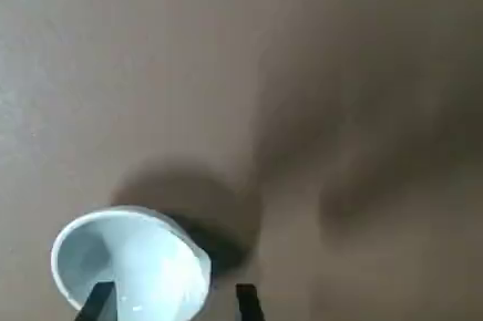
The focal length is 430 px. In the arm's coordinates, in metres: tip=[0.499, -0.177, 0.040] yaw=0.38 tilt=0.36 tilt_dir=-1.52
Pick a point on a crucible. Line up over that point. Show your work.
Crucible: at (160, 272)
Spot straight below the gripper: (185, 268)
Gap right in the image ≈ -0.011 m
Gap up in the image ≈ -0.009 m
Image right, in the arm's axes = (cos(yaw), sin(yaw)) = (cos(0.38), sin(0.38)) = (0.929, 0.371)
Image up, in the arm's axes = (-sin(yaw), cos(yaw)) = (-0.371, 0.929)
Move = gap right × image right + gap up × image up = -0.011 × (0.929, 0.371) + (-0.009) × (-0.371, 0.929) = (-0.007, -0.012) m
Target = tip + move = (0.499, -0.177) + (-0.007, -0.012) = (0.492, -0.189) m
Distance to move = √((-0.007)² + (-0.012)²) = 0.014 m
Lined up to begin with (within 0.02 m)? 0.014 < 0.02, so yes
